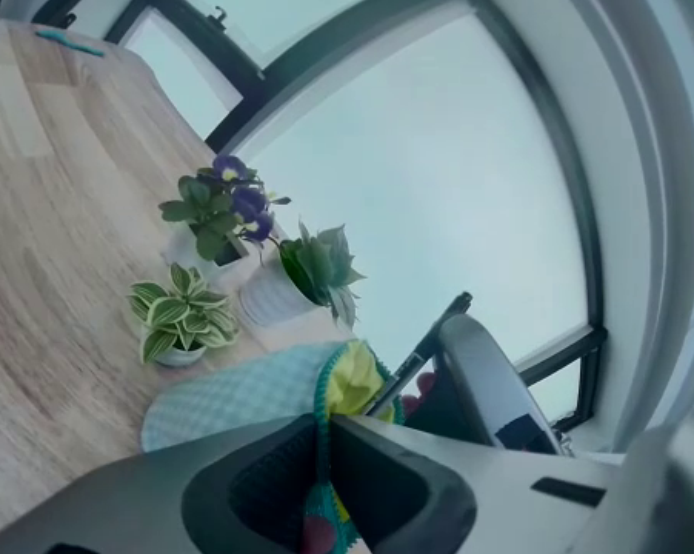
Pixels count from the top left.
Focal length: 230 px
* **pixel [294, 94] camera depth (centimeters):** 72.0
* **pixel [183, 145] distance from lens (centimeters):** 38.1
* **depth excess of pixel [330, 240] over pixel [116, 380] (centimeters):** 19.8
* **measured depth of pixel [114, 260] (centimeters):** 16.8
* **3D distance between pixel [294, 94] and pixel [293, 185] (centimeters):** 33.6
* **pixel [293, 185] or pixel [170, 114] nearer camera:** pixel [170, 114]
